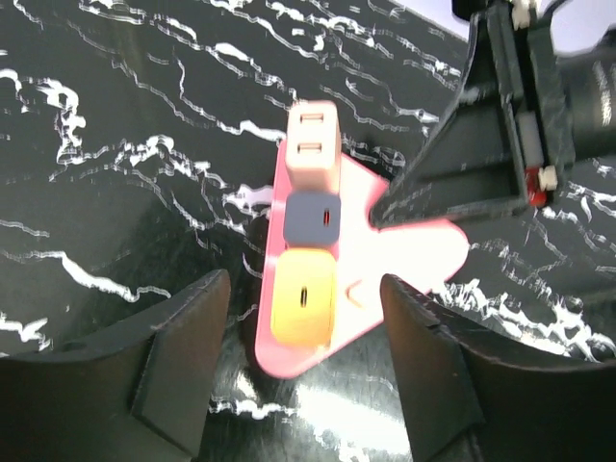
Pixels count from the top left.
The distance from the camera to the spot at pixel column 16, row 38 is 9.9 inches.
Relative to the camera, the spot at pixel column 588, row 98 sits at a depth of 7.0 inches.
The straight-line distance between the spot at pixel column 345, row 441 and the spot at pixel column 512, row 110 is 8.1 inches.
The z-distance from the camera to the spot at pixel column 324, row 257 is 6.8 inches.
Between the spot at pixel column 512, row 110 and the spot at pixel column 492, row 412, the greater distance from the camera belongs to the spot at pixel column 512, row 110.
Subtracting the depth of the spot at pixel column 102, row 430 from that of the spot at pixel column 345, row 441 gives 6.2 inches.
The spot at pixel column 588, row 98 lies at a distance from the spot at pixel column 492, row 412 of about 7.3 inches.
The segment joining the spot at pixel column 16, row 38 and the spot at pixel column 324, row 257 has a length of 10.4 inches.
